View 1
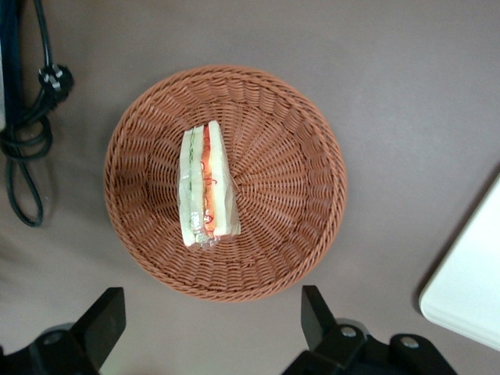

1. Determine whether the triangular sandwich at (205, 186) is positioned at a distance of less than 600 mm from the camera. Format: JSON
{"result": true}
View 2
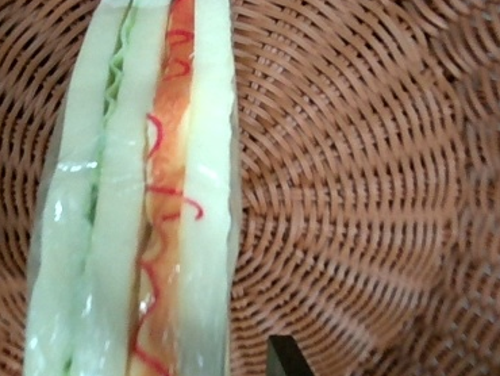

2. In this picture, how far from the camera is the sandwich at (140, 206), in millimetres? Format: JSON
{"result_mm": 134}
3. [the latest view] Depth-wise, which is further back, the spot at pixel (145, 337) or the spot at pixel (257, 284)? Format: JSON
{"result": "spot at pixel (257, 284)"}
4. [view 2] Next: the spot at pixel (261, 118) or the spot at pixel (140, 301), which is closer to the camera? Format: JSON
{"result": "spot at pixel (140, 301)"}
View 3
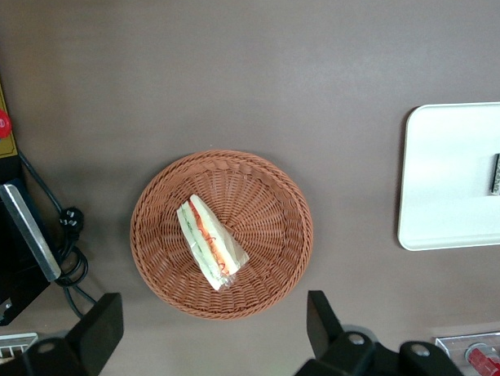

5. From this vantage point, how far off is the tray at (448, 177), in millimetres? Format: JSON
{"result_mm": 563}
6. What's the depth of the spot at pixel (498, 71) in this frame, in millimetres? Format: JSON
{"result_mm": 523}
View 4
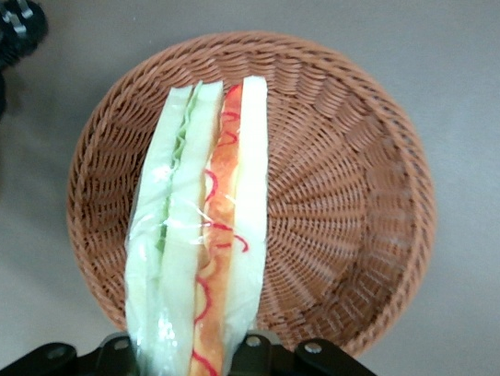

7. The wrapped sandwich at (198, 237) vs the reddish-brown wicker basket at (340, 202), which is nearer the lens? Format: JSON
{"result": "wrapped sandwich"}
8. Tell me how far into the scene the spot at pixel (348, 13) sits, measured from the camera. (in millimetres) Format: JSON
{"result_mm": 297}
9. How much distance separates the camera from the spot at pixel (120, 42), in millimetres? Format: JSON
{"result_mm": 315}
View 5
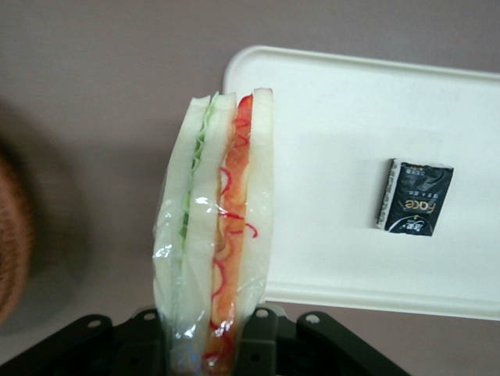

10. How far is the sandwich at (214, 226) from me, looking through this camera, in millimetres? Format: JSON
{"result_mm": 134}
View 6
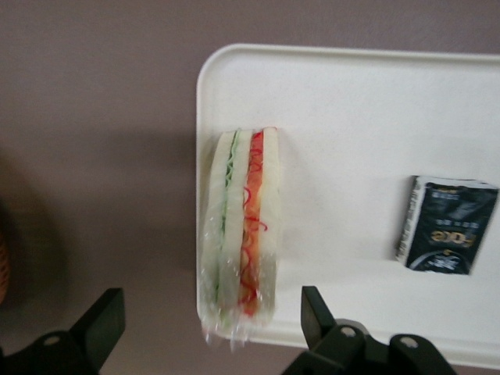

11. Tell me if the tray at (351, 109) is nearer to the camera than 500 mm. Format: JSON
{"result": true}
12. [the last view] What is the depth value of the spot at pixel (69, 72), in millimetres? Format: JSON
{"result_mm": 253}
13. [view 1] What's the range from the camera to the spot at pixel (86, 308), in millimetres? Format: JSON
{"result_mm": 479}
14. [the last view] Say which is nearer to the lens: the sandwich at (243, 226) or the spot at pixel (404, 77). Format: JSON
{"result": "sandwich at (243, 226)"}
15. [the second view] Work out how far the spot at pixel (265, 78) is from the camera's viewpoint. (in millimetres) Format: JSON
{"result_mm": 207}
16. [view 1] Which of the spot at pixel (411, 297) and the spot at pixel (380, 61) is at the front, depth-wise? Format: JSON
{"result": "spot at pixel (380, 61)"}
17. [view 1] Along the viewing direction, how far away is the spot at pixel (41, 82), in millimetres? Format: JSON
{"result_mm": 372}
